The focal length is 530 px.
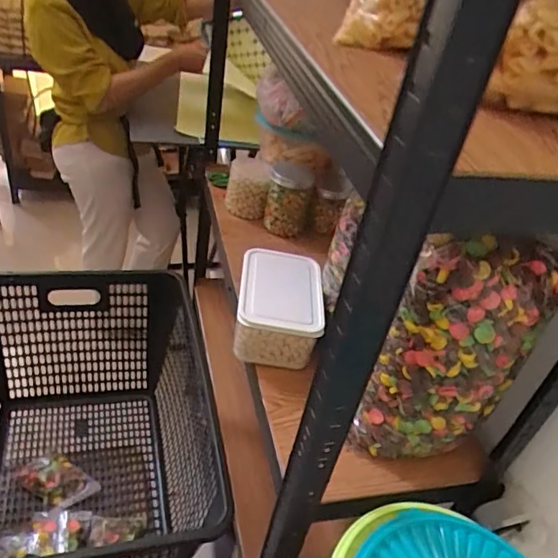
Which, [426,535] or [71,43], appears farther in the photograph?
[71,43]

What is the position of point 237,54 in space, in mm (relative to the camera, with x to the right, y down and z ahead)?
(-118, -633, 1535)

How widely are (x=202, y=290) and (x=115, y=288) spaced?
0.417 metres

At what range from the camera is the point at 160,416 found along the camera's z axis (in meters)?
1.093

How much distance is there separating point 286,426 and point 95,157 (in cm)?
97.8

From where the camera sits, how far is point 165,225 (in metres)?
1.770

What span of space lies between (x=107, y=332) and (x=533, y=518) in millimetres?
827

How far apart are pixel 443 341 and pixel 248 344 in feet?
1.030

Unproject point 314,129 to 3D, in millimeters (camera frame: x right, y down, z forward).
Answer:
(70, -289, 1049)

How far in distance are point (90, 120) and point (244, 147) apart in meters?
0.391

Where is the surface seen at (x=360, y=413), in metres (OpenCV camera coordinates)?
(0.110, 0.181, 0.703)

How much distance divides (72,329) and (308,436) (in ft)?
2.213

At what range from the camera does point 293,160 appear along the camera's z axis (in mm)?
1132

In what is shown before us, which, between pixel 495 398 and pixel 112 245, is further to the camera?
pixel 112 245

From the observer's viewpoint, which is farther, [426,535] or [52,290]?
[52,290]

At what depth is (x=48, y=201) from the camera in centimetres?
240.0

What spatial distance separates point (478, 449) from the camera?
70.9cm

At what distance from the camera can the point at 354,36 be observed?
0.610 metres

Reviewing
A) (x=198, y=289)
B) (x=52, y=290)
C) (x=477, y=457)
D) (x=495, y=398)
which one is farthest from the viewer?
(x=198, y=289)

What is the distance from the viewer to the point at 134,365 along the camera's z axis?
3.775 ft

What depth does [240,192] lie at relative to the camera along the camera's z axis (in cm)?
112.3

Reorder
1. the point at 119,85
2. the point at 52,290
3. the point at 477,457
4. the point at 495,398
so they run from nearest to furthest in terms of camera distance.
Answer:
1. the point at 495,398
2. the point at 477,457
3. the point at 52,290
4. the point at 119,85

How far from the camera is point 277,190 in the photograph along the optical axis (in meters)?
1.074
